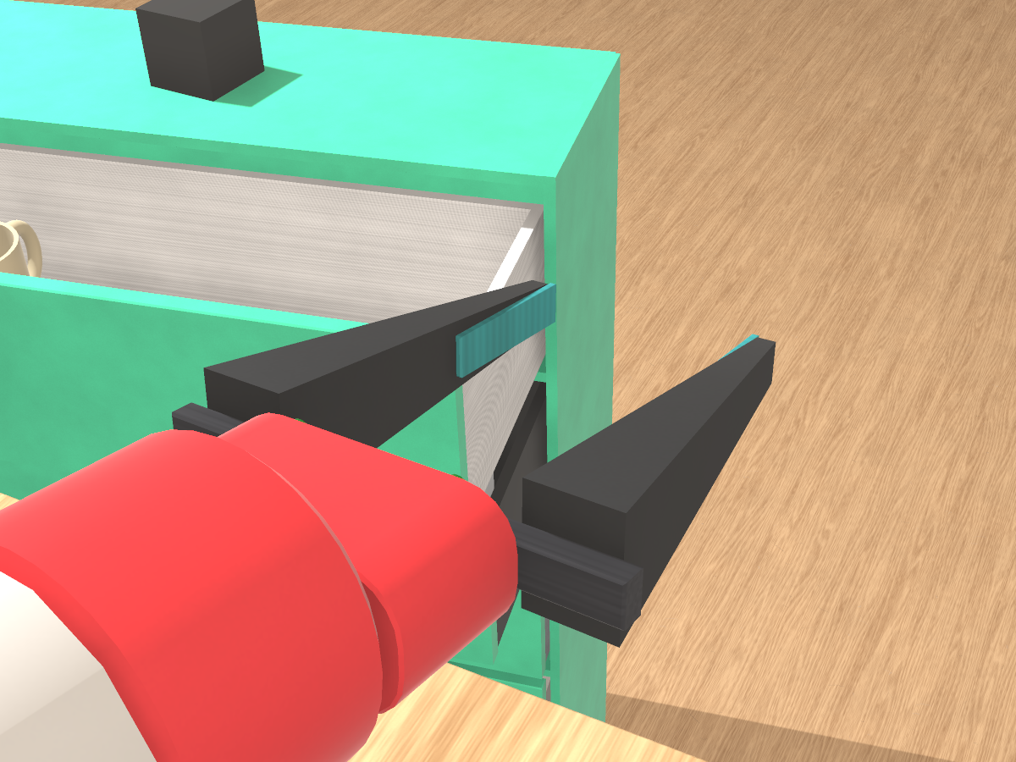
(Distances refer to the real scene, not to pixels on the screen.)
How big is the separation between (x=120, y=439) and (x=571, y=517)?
0.639m

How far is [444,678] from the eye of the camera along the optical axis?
63.0cm

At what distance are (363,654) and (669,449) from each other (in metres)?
0.069

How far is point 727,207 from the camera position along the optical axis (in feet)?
7.476

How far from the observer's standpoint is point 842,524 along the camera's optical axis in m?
1.651

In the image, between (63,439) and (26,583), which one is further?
(63,439)

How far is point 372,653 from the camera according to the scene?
189 millimetres

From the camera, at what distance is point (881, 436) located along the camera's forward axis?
1.784 metres

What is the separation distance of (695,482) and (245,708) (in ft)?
0.335

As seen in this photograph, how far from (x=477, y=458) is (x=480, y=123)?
23.3 cm

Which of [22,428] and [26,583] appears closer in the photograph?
[26,583]

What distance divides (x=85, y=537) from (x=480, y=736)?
455 millimetres

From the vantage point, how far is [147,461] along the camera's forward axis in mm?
188

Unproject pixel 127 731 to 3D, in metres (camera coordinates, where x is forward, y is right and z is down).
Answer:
(0.158, -0.044, 0.041)

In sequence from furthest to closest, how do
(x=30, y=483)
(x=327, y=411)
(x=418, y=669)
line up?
(x=30, y=483)
(x=327, y=411)
(x=418, y=669)

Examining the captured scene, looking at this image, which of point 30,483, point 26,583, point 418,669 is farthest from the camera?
point 30,483

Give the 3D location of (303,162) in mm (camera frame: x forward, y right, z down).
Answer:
(1090, -164, -176)

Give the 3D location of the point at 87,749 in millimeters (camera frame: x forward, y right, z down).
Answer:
(154, -48, 42)

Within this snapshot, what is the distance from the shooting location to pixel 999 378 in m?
1.877

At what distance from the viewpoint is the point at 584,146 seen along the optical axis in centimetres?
88.7

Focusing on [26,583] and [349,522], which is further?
[349,522]

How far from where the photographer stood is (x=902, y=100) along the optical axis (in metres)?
2.589

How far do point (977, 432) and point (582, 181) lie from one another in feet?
3.530
